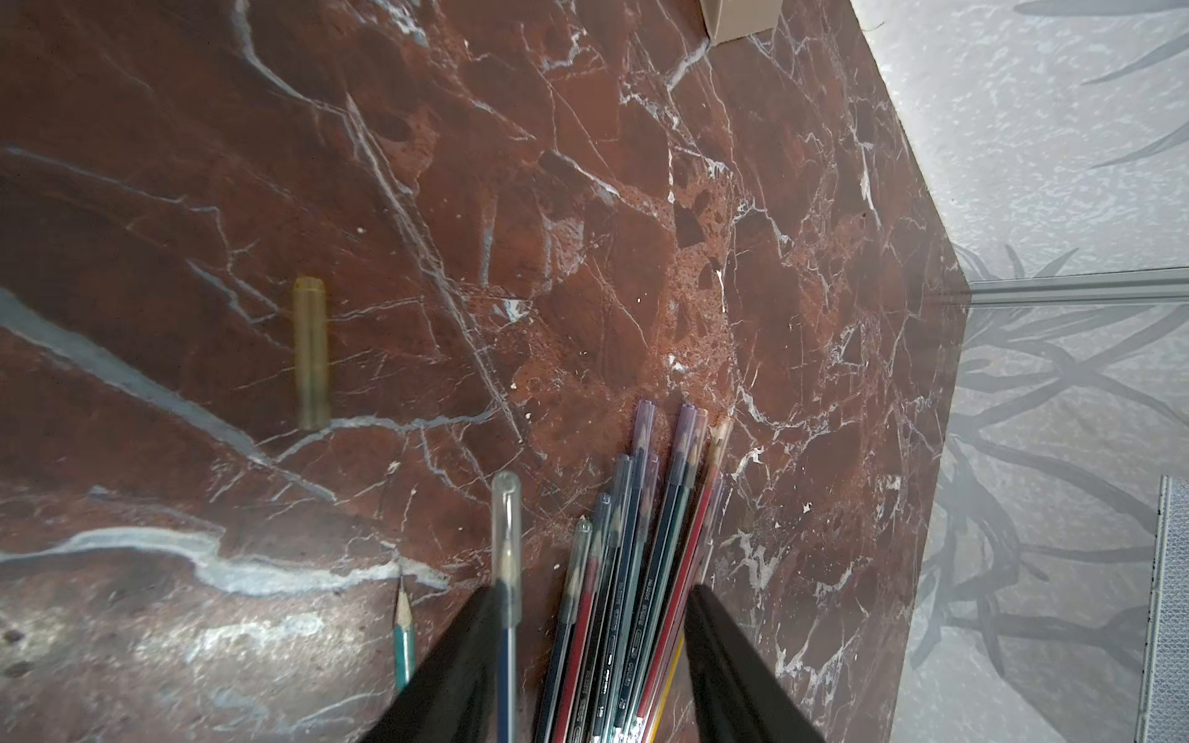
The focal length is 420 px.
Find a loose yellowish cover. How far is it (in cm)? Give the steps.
Pixel: (313, 352)
Edge pixels: (309, 276), (313, 430)
Apparent span = √((313 - 309)² + (430 - 276)²) = 154 px
Physical span ≈ 5.0 cm
Depth = focal length × physical span / apparent span = 420 × 5.0 / 154 = 13.6 cm
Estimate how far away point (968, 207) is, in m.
0.574
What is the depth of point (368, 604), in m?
0.160
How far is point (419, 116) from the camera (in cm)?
15.9
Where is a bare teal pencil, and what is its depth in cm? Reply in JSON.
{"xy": [404, 635], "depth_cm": 16.7}
